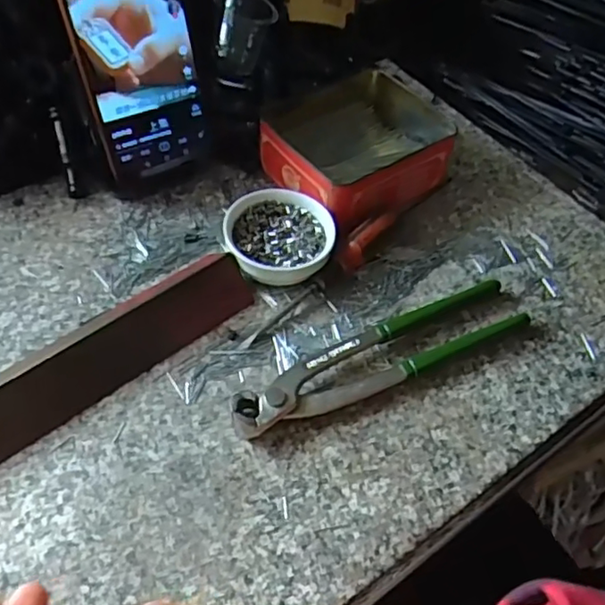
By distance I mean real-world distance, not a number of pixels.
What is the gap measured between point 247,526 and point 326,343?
122 mm

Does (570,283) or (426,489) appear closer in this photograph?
(426,489)

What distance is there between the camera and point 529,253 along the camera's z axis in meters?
0.451

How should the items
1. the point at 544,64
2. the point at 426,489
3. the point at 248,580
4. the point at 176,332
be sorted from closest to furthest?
the point at 248,580, the point at 426,489, the point at 176,332, the point at 544,64

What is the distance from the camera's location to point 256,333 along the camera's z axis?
385mm

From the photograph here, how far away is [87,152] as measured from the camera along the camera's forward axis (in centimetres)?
45.0

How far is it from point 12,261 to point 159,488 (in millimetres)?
191

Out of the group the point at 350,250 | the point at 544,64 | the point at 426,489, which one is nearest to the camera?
the point at 426,489

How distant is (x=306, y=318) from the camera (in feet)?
1.304

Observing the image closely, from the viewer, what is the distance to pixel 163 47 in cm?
40.5

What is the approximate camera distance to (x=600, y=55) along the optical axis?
0.564 meters

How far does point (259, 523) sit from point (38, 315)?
189 mm

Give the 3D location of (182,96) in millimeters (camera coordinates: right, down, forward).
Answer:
(-83, -142, 427)

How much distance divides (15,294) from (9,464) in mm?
118

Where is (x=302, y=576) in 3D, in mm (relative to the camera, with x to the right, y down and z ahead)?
(0, 134, 301)

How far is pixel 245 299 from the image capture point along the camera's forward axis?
0.397 metres

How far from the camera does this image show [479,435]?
1.172 feet

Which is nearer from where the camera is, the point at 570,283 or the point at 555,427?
the point at 555,427

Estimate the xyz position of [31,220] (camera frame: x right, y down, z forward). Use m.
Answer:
(-0.189, -0.057, 0.431)

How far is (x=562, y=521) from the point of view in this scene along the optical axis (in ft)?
2.762

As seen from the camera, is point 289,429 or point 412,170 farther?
point 412,170

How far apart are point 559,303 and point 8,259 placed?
37.3 cm

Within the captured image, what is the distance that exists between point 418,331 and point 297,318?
0.257 ft
